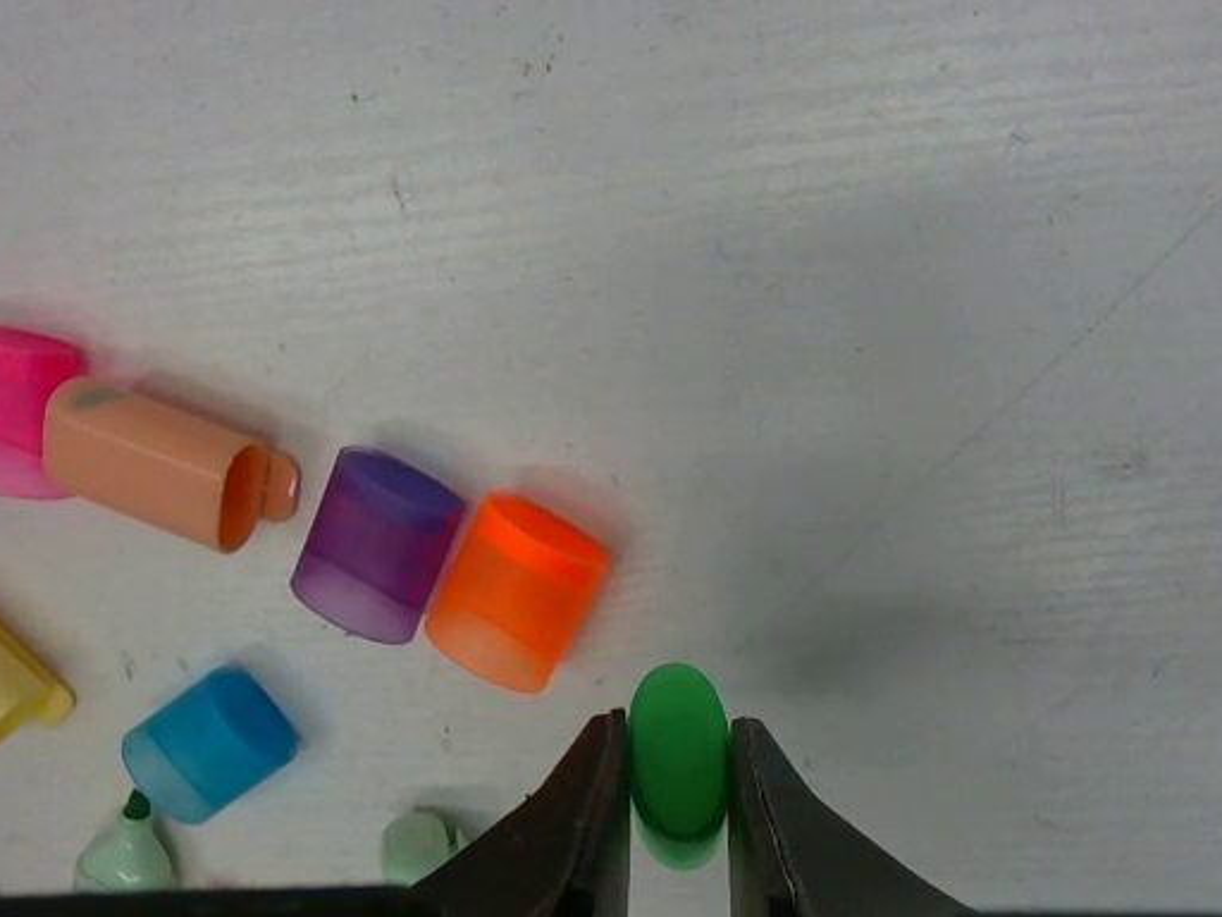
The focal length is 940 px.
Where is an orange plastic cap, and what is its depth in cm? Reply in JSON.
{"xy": [528, 571], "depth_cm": 17.0}
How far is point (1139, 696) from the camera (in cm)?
16.9
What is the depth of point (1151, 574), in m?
0.16
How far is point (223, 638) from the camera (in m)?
0.20
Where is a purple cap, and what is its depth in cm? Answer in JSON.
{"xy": [385, 526], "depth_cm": 17.2}
